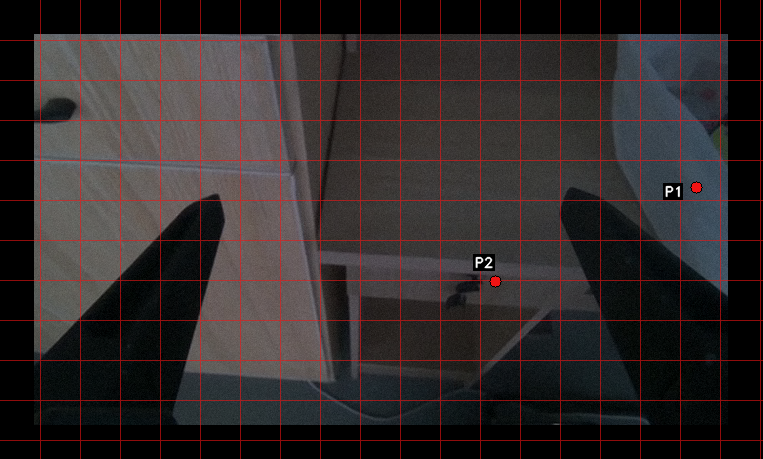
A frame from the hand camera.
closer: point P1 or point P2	point P1
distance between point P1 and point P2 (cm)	21.4
